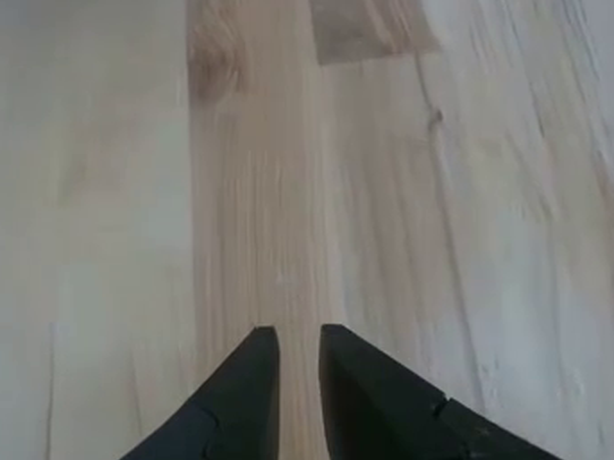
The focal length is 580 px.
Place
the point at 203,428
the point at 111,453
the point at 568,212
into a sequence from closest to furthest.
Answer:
1. the point at 203,428
2. the point at 111,453
3. the point at 568,212

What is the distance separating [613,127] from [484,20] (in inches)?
2.11

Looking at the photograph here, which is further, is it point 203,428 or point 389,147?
point 389,147

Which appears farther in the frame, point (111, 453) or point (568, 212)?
point (568, 212)

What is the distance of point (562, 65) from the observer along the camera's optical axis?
0.655ft

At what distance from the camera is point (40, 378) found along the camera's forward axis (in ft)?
0.544

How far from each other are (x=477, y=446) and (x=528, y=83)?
0.158 metres

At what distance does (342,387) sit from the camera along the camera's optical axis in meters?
0.090

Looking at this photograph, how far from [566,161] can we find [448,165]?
0.035 meters

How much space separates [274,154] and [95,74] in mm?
71

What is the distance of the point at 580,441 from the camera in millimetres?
162

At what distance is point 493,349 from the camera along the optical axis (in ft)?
0.556

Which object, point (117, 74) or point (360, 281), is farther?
point (117, 74)

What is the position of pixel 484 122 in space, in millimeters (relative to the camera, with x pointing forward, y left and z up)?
(193, -55, 34)

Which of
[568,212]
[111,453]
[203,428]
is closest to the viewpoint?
[203,428]

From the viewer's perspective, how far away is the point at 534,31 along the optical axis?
0.669ft

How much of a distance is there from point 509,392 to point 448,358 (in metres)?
0.018

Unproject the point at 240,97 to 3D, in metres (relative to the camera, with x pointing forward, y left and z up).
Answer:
(0.197, 0.023, 0.044)

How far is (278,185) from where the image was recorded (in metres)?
0.186

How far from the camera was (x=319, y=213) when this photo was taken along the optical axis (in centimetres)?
18.3

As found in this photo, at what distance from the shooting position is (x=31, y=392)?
0.165 meters

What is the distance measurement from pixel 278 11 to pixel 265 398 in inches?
6.50

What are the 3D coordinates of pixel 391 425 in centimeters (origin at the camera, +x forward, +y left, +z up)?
(7.1, -1.0, -2.3)
